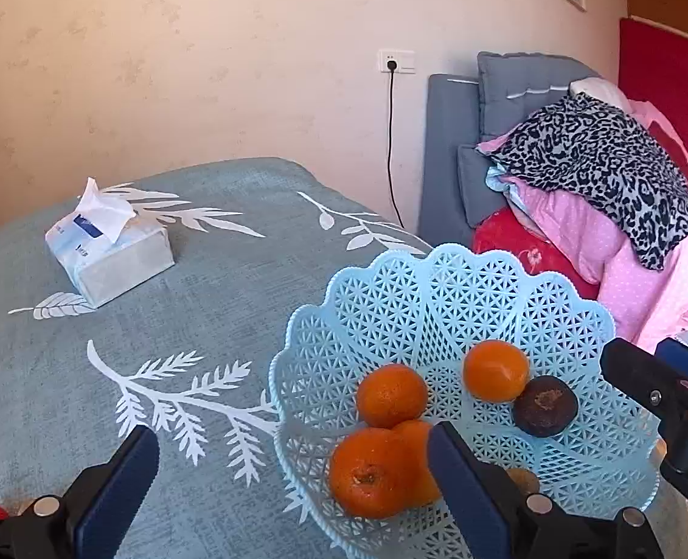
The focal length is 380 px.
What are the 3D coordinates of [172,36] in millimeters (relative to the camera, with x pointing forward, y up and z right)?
(814, 705, -443)

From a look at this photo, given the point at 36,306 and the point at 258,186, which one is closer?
the point at 36,306

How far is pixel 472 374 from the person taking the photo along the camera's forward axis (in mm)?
206

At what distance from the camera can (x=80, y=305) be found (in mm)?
270

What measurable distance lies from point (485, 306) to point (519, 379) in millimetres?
66

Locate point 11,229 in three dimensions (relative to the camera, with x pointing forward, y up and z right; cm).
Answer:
(34.4, 8.4, -42.6)

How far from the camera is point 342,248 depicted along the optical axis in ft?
1.18

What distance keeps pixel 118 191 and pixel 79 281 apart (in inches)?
9.29

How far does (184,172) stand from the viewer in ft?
1.56

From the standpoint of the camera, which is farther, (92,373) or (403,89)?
(403,89)

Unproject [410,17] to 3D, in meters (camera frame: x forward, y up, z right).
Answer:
(1.178, 1.017, 0.291)

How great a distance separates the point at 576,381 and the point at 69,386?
0.34m

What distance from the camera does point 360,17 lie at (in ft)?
3.56

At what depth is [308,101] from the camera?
114.8 centimetres

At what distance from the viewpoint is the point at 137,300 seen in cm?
27.7

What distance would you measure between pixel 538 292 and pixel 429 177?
54.85 inches

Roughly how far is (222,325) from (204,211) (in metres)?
0.20

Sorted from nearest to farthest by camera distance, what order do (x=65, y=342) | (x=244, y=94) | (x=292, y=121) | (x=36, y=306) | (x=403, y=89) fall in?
1. (x=65, y=342)
2. (x=36, y=306)
3. (x=244, y=94)
4. (x=292, y=121)
5. (x=403, y=89)

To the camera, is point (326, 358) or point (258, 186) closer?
point (326, 358)

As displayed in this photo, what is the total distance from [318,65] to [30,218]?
3.354 feet

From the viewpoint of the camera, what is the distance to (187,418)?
0.643ft

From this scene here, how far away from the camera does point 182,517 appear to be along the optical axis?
14.6 cm

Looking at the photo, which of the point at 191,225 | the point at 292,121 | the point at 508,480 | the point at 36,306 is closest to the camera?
the point at 508,480
